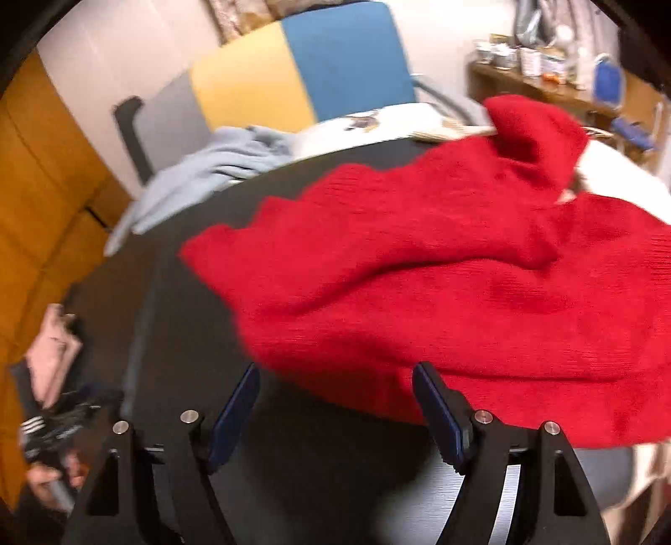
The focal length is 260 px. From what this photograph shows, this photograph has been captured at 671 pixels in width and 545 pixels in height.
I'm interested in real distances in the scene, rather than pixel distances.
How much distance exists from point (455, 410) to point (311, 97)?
3.007ft

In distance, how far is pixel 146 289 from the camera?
273 millimetres

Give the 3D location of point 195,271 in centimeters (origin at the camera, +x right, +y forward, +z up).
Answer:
(-15.0, 24.9, 2.4)

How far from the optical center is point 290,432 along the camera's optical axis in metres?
0.133

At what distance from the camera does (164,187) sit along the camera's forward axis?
65.5 cm

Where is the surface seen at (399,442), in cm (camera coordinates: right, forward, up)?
(3.3, 11.3, -7.6)

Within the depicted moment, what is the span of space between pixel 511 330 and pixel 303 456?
0.448 feet

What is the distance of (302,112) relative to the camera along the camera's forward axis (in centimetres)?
70.6

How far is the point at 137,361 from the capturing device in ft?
0.677

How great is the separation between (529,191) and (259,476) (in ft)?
1.021

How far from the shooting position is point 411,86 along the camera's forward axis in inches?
24.58

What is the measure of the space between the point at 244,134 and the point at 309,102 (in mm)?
242

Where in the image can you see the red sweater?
(453, 289)

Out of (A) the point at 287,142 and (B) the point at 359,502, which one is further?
(A) the point at 287,142

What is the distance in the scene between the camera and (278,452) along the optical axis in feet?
0.417

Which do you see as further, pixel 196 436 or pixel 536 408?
pixel 536 408

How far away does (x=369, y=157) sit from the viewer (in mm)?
276
